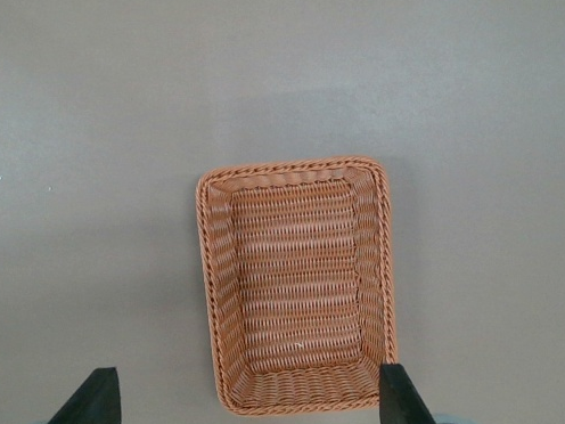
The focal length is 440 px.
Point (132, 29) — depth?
About 23.4 in.

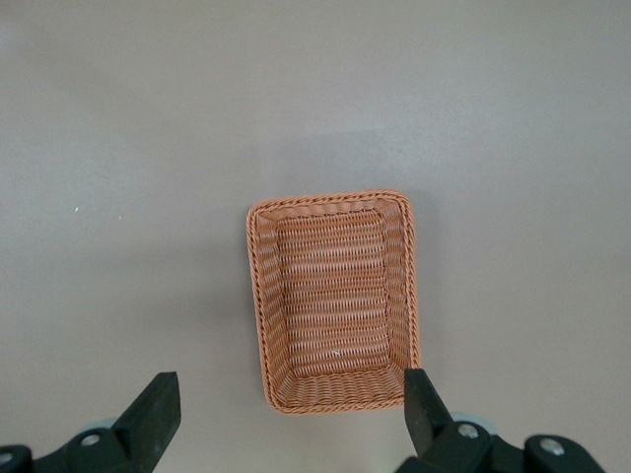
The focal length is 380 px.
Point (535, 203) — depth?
About 23.6 in.

